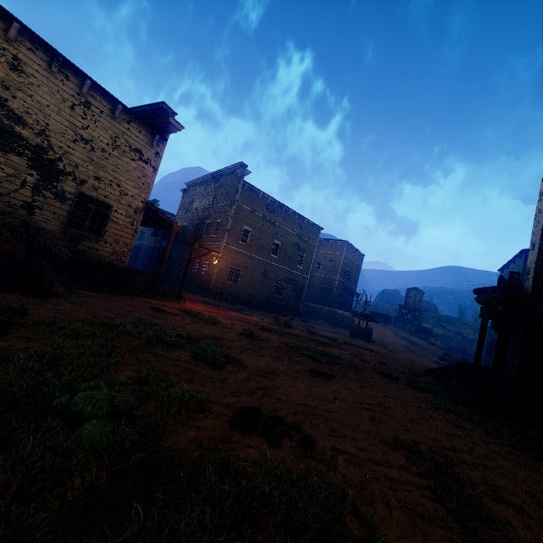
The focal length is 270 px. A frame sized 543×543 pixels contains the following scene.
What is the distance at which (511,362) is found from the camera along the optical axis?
6.55m

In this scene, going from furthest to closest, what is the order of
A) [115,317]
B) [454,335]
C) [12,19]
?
[454,335], [12,19], [115,317]

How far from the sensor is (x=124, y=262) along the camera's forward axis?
12008 millimetres

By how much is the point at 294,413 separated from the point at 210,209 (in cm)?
2665

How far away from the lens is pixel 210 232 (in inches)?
1048

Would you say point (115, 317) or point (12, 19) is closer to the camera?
point (115, 317)

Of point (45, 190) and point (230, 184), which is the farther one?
point (230, 184)

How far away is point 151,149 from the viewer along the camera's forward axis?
39.9 feet

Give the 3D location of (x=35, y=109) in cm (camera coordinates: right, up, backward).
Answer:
(-751, 514, -863)

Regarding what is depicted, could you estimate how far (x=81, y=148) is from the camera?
32.5 ft

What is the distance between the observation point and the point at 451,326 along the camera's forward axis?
50156 millimetres

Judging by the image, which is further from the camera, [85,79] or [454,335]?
[454,335]

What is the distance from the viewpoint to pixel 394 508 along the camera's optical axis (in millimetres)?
2043

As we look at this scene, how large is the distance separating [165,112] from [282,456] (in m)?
15.1

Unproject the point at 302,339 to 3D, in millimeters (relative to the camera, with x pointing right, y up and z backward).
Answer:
(1360, -2999, -11922)

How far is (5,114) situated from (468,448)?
1346 cm

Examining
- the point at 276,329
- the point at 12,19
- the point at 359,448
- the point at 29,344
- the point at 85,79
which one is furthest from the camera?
the point at 276,329

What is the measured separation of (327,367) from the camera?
7.22m

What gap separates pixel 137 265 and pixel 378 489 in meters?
49.8

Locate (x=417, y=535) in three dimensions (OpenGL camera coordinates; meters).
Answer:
(1.00, -1.80, -1.85)

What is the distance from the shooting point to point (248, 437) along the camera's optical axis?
2578 millimetres

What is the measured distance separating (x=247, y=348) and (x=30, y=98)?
10232 millimetres

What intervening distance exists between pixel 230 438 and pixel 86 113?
39.6 ft
